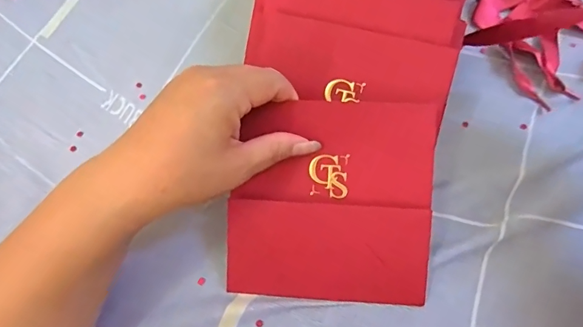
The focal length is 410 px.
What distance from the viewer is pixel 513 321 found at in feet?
0.922

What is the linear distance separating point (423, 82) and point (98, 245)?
23.7 centimetres

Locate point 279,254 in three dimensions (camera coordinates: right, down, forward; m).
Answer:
(-0.008, 0.064, 0.289)

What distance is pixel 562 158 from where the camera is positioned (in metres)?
0.325

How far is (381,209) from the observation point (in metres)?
0.281

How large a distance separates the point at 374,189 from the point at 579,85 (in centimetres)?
22.1

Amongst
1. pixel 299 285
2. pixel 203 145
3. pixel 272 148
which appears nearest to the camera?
pixel 203 145

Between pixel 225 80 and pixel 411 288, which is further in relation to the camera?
pixel 411 288

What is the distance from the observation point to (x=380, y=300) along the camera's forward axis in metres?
0.280

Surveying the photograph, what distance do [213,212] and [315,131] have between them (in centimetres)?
10.4

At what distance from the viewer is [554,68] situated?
35.3 centimetres

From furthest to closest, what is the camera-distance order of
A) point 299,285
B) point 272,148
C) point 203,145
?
point 299,285 → point 272,148 → point 203,145

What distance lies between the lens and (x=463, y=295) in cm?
28.6

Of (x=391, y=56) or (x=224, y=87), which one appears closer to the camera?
(x=224, y=87)

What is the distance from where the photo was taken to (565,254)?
288mm

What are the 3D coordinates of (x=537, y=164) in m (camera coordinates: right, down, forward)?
(0.196, 0.001, 0.322)

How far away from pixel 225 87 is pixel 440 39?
6.29 inches

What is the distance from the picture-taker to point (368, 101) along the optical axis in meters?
0.297

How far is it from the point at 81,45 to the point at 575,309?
0.471 m

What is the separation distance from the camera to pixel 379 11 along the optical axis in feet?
0.995

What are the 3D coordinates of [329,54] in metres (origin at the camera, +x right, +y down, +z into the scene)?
(0.029, -0.082, 0.305)

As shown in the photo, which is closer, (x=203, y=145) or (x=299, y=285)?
(x=203, y=145)

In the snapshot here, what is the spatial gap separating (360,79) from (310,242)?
123mm
